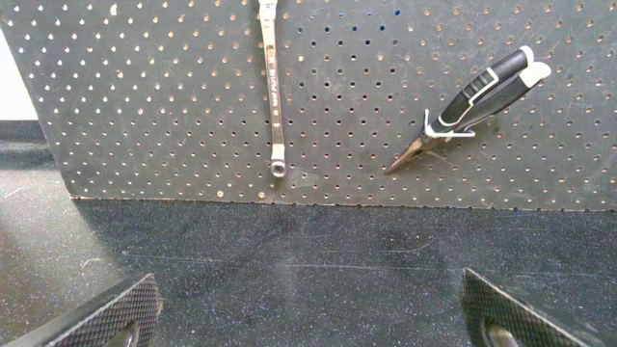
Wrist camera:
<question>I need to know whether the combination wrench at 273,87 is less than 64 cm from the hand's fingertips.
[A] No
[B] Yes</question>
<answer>[B]</answer>
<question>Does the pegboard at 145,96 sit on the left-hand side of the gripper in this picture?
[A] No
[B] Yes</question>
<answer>[B]</answer>
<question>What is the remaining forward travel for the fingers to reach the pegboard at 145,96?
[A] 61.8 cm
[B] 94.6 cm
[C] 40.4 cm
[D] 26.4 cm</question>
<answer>[D]</answer>
